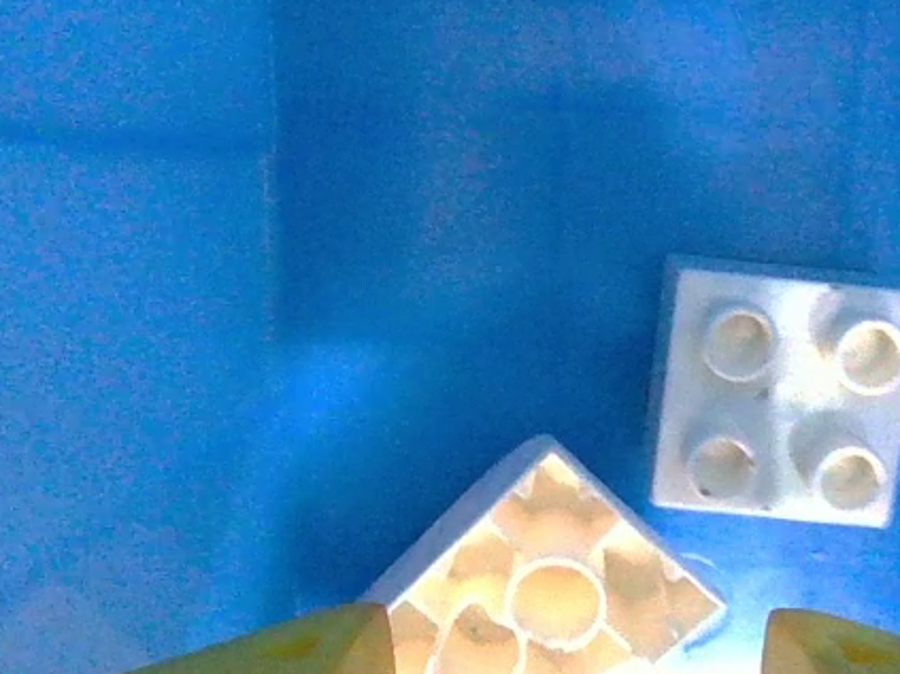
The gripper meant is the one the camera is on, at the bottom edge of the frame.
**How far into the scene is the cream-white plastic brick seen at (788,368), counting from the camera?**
10.7 cm

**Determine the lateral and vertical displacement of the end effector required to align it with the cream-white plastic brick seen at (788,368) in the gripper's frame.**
Right 2.7 cm, up 2.2 cm

